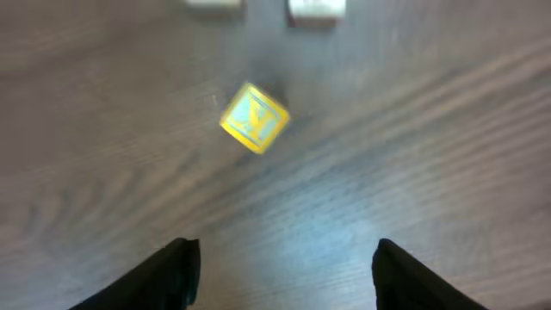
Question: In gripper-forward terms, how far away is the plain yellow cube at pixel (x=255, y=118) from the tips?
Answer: 80 mm

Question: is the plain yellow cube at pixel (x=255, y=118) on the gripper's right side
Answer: no

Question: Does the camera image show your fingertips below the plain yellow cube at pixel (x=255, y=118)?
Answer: yes

